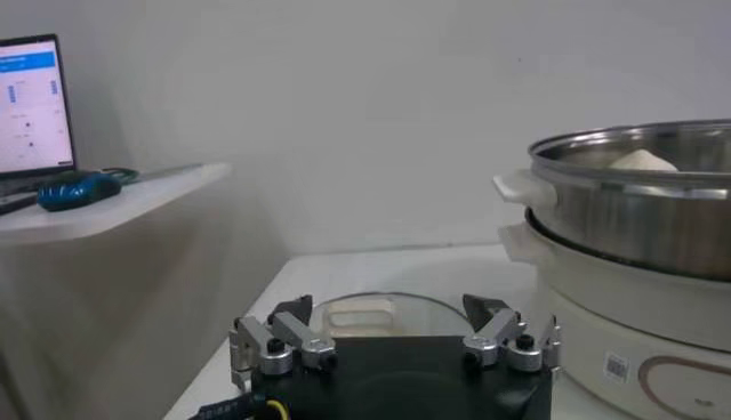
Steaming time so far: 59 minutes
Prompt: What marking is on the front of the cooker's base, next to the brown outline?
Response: A small square code label

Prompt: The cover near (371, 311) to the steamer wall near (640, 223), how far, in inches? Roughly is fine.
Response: Between the cover near (371, 311) and the steamer wall near (640, 223), the distance is 10 inches.

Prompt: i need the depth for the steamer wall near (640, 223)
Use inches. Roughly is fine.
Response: Along the camera's viewing axis, the steamer wall near (640, 223) is 10 inches out.

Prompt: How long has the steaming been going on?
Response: The steaming has been going on for 59 minutes.

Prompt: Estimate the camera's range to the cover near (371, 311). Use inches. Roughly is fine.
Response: Seen from the camera, the cover near (371, 311) lies at a depth of 17 inches.

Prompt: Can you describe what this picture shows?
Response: A black and silver robot gripper points toward a glass lid on a white table, with an electric steamer on the right and a laptop and mouse on a shelf to the left.

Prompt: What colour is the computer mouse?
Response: Blue and black

